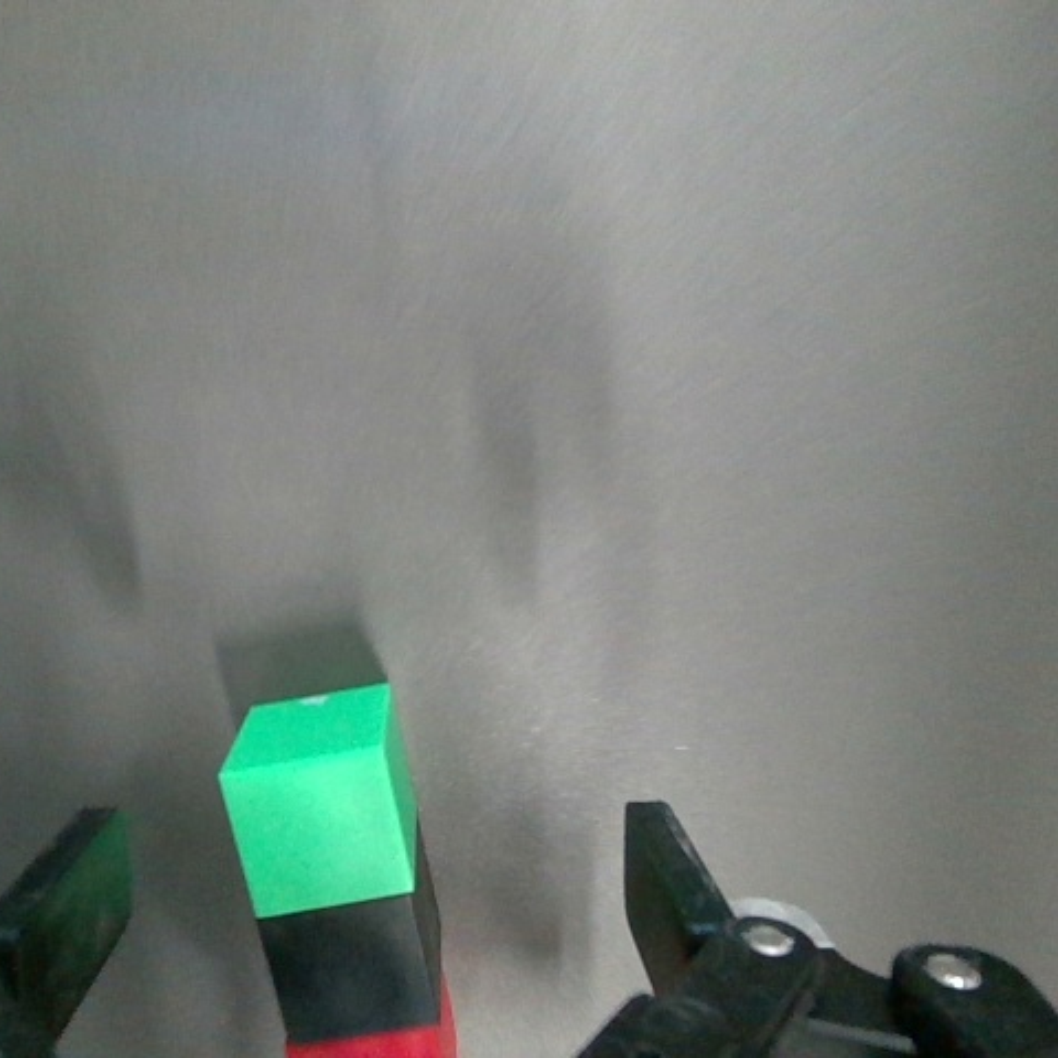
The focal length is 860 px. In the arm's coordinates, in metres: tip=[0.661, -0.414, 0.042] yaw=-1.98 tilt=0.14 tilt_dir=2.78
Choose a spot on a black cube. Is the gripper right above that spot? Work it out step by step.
Black cube: pixel (360, 973)
Going straight down, the gripper lands at: (378, 861)
Gap right in the picture ~ -0.004 m
Gap up in the picture ~ -0.024 m
Picture right, in the arm's axes = (cos(yaw), sin(yaw)) = (cos(-1.98), sin(-1.98)) = (-0.398, -0.917)
Picture up, in the arm's axes = (-sin(yaw), cos(yaw)) = (0.917, -0.398)
Move = gap right * picture right + gap up * picture up = -0.004 * (-0.398, -0.917) + (-0.024) * (0.917, -0.398) = (-0.020, 0.013) m
New position = tip + move = (0.661, -0.414) + (-0.020, 0.013) = (0.641, -0.401) m
Distance to move = sqrt((-0.020)**2 + 0.013**2) = 0.024 m
Lined up (within 0.02 m)? 0.024 >= 0.02, so no
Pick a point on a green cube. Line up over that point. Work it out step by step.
Green cube: pixel (311, 796)
Going straight down, the gripper lands at: (378, 861)
Gap right in the picture ~ -0.012 m
Gap up in the picture ~ 0.015 m
Picture right, in the arm's axes = (cos(yaw), sin(yaw)) = (cos(-1.98), sin(-1.98)) = (-0.398, -0.917)
Picture up, in the arm's axes = (-sin(yaw), cos(yaw)) = (0.917, -0.398)
Move = gap right * picture right + gap up * picture up = -0.012 * (-0.398, -0.917) + 0.015 * (0.917, -0.398) = (0.019, 0.005) m
New position = tip + move = (0.661, -0.414) + (0.019, 0.005) = (0.680, -0.409) m
Distance to move = sqrt(0.019**2 + 0.005**2) = 0.01965 m
Lined up to begin with (within 0.02 m)? 0.01965 < 0.02, so yes
